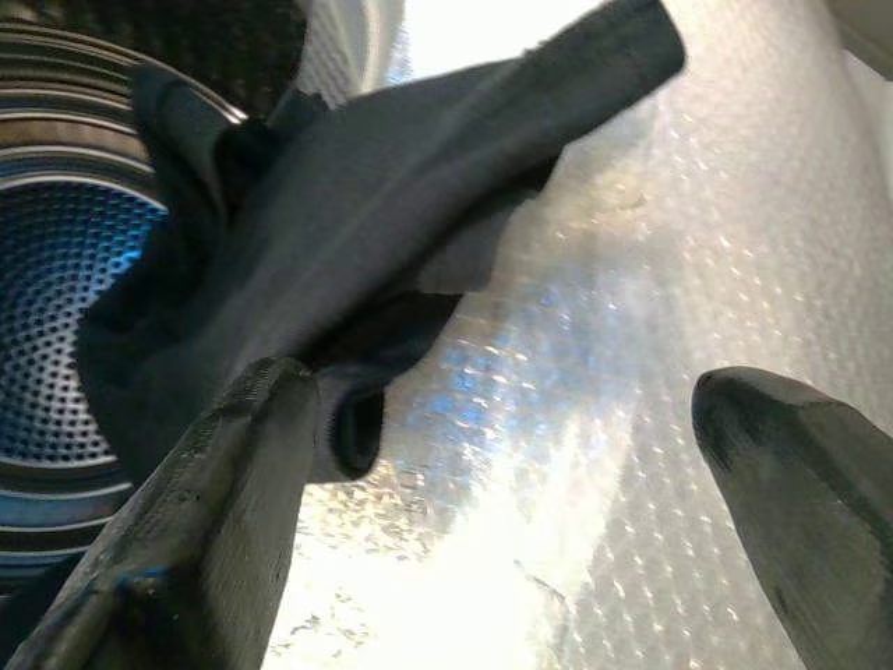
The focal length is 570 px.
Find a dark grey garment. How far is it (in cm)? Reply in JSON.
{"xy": [801, 466], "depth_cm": 7.1}
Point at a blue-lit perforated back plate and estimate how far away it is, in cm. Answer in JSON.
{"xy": [70, 233], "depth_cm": 64.9}
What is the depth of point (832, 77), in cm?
25.7
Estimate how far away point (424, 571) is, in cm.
18.4
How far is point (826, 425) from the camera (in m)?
0.071
